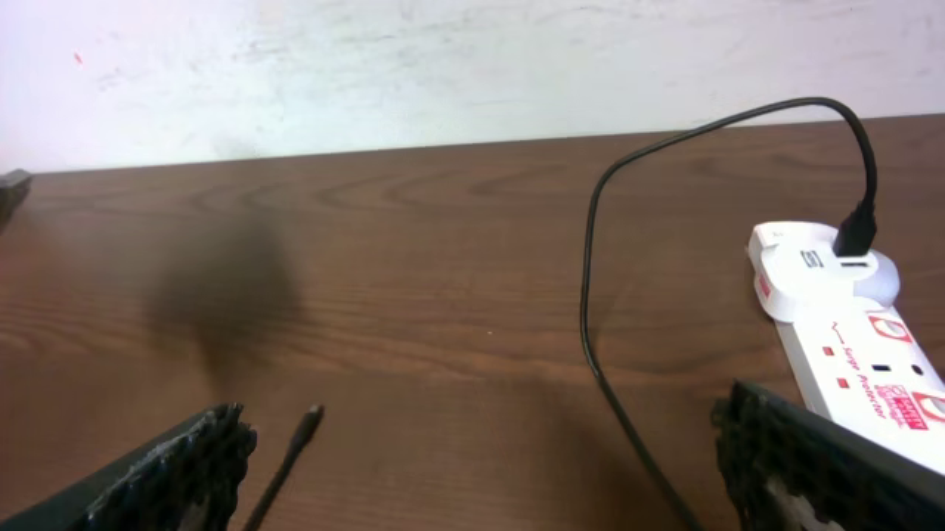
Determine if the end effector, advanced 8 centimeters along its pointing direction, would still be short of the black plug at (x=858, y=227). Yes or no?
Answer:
yes
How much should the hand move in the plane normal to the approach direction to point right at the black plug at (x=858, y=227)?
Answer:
22.4 centimeters to the right and 2.4 centimeters down
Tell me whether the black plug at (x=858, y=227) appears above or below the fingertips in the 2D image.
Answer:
above
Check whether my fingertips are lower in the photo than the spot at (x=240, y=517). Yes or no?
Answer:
no
